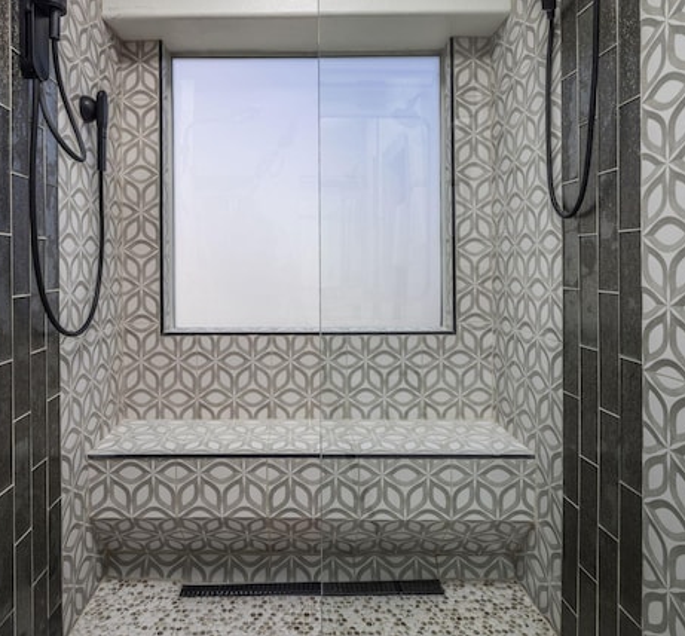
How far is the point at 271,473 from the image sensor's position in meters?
1.39

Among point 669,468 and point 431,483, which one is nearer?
point 669,468

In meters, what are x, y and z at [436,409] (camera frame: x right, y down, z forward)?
(0.18, 0.18, 0.93)

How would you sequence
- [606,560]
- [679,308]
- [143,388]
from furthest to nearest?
[143,388] → [606,560] → [679,308]

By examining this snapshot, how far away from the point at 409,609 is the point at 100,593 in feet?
3.38

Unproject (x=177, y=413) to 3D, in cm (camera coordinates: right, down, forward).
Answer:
(-62, 35, 162)

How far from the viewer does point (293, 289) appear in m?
1.69

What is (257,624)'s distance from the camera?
1.28 m

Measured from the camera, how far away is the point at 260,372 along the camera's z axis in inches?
64.7

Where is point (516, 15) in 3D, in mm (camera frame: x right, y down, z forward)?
(322, -574, 864)

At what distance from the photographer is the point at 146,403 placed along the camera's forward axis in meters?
1.60

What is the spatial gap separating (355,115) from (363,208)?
19cm

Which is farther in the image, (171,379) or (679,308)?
(171,379)

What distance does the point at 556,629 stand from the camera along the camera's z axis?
914 millimetres

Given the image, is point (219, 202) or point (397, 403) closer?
point (397, 403)

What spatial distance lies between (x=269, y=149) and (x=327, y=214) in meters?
0.86

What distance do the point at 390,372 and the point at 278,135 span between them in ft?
3.66

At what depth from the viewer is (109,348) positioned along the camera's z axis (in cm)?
147

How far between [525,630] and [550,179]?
33.2 inches

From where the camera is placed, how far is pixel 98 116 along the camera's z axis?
50.1 inches

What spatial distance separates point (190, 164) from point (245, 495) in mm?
1190

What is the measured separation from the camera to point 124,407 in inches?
62.7

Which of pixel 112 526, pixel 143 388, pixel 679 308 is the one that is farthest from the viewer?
pixel 143 388
